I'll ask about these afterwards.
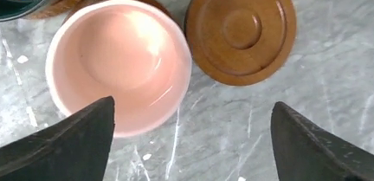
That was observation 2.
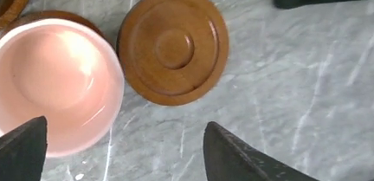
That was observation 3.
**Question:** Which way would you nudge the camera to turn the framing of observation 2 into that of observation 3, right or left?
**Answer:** right

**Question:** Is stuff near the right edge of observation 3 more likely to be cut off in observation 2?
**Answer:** yes

